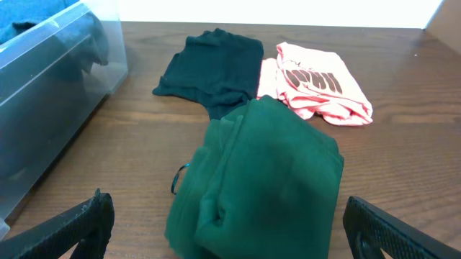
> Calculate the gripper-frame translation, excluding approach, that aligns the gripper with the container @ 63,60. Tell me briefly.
About 17.5 centimeters to the left and 3.5 centimeters up.
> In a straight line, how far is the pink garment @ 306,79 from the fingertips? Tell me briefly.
27.2 centimeters.
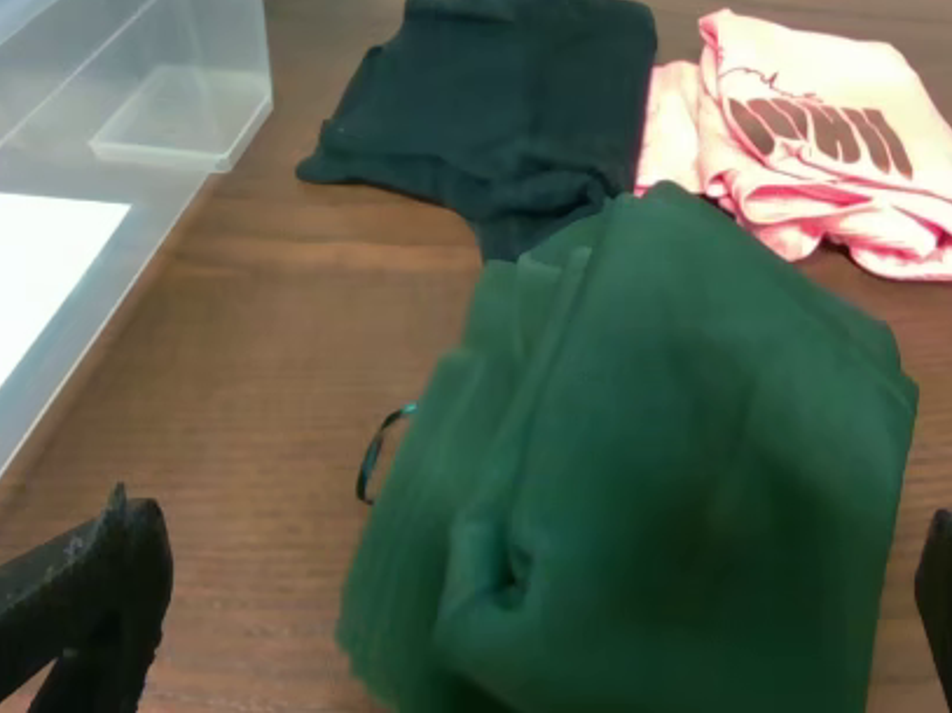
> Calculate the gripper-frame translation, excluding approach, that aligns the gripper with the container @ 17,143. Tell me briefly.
About 15.8 centimeters to the left and 1.7 centimeters up.
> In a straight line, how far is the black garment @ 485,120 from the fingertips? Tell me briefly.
29.5 centimeters.
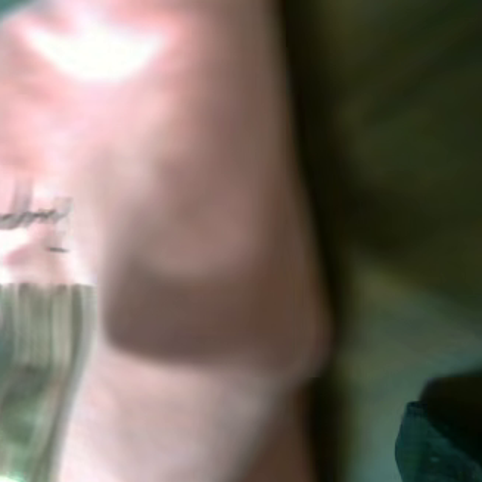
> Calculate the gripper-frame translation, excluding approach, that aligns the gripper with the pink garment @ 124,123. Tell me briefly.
About 1.6 centimeters to the left and 5.3 centimeters up.
